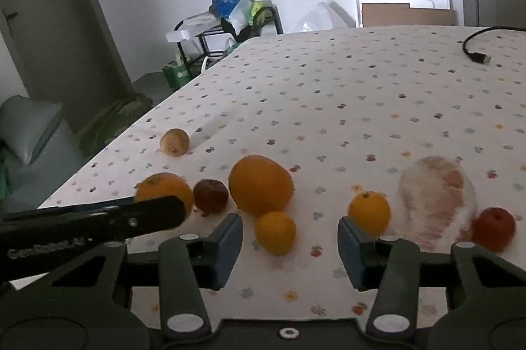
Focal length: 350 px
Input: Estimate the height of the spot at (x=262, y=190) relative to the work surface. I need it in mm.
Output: 29 mm
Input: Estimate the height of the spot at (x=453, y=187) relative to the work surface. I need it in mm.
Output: 18 mm
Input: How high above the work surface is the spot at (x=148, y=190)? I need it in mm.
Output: 49 mm
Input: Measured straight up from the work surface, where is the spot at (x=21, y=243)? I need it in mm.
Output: 99 mm
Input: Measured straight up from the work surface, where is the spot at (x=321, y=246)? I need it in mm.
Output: 0 mm
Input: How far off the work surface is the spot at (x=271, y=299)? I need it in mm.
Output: 0 mm
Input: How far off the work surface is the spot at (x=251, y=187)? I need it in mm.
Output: 30 mm
